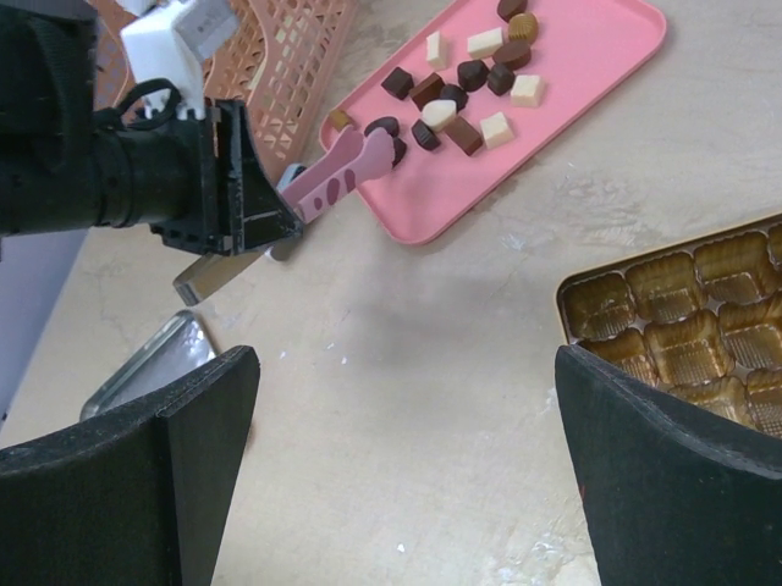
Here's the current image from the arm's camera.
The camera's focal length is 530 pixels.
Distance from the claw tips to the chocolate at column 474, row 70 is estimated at 44 centimetres.
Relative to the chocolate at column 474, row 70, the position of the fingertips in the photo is lower.
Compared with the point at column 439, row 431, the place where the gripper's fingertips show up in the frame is higher.
